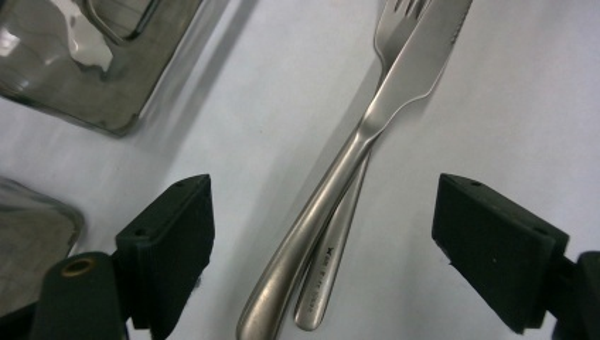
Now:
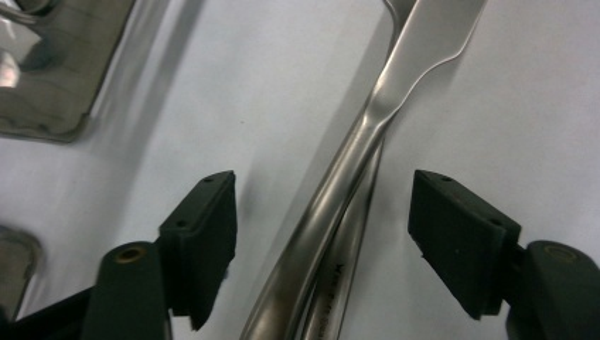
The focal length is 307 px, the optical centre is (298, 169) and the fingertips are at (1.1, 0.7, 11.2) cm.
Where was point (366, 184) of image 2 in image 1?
[355, 186]
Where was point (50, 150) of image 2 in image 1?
[101, 142]
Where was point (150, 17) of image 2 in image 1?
[195, 44]
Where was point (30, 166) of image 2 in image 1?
[83, 153]
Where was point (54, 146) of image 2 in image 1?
[106, 139]
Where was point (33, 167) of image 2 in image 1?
[85, 154]
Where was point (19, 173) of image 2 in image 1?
[72, 158]
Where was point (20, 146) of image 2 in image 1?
[78, 136]
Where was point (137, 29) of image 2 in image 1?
[184, 52]
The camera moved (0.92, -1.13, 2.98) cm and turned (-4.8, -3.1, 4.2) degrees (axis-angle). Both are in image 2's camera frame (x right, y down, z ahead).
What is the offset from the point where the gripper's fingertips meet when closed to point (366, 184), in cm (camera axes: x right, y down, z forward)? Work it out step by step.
In image 1: (355, 186)
Lens distortion: small
Without the rotation = (355, 186) rotated by (4.8, 3.1, -4.2) degrees = (372, 155)
Shift in y = 155 - 184 = -29 px
Pixels from centre = 155 - 169 = -14 px
Depth = (focal length * move down - pixels from centre * move ahead) / shift = (307 * (-1.13) - (-14) * 2.98) / (-29) = (-346.91 - (-41.72)) / (-29) = -305.19 / (-29) = 10.5 cm
Right of the camera = (x - centre x) * depth / focal length = (366 - 298) * 10.5 / 307 = 2.3 cm
Down from the camera = (y - centre y) * depth / focal length = (184 - 169) * 10.5 / 307 = 0.5 cm
From the fingertips = (right, down, depth) - fingertips = (2.3, 0.5, 10.5) - (1.1, 0.7, 11.2) = (1.2, -0.2, -0.7) cm
Between the fingers? yes
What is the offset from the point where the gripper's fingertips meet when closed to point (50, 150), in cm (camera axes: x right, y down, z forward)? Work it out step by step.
In image 1: (101, 142)
Lens distortion: small
Without the rotation = (101, 142) rotated by (4.8, 3.1, -4.2) degrees = (120, 131)
Shift in x = 120 - 50 = 70 px
Pixels from centre = 120 - 298 = -178 px
Depth = (focal length * move right - pixels from centre * move ahead) / shift = (307 * 0.92 - (-178) * 2.98) / 70 = (282.44 - (-530.44)) / 70 = 812.88 / 70 = 11.6 cm
Right of the camera = (x - centre x) * depth / focal length = (50 - 298) * 11.6 / 307 = -9.4 cm
Down from the camera = (y - centre y) * depth / focal length = (150 - 169) * 11.6 / 307 = -0.7 cm
From the fingertips = (right, down, depth) - fingertips = (-9.4, -0.7, 11.6) - (1.1, 0.7, 11.2) = (-10.5, -1.4, 0.4) cm
Between the fingers? no
